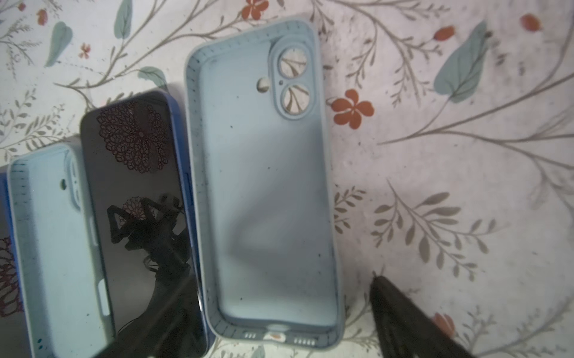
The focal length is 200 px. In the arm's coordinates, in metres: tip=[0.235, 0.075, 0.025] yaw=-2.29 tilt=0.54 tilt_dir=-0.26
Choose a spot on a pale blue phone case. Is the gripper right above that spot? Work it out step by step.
Pale blue phone case: pixel (270, 186)
Where the gripper would land: (290, 273)
Error right in the image ≈ -0.011 m
Error up in the image ≈ 0.044 m
Image right, in the arm's axes = (cos(yaw), sin(yaw)) = (cos(-2.29), sin(-2.29)) = (-0.659, -0.752)
Image up, in the arm's axes = (-sin(yaw), cos(yaw)) = (0.752, -0.659)
Move = error right × image right + error up × image up = -0.011 × (-0.659, -0.752) + 0.044 × (0.752, -0.659) = (0.040, -0.021) m
New position = tip + move = (0.235, 0.075) + (0.040, -0.021) = (0.275, 0.054) m
Distance to move = √(0.040² + (-0.021)²) = 0.045 m
Lined up (within 0.02 m)? 0.045 ≥ 0.02, so no
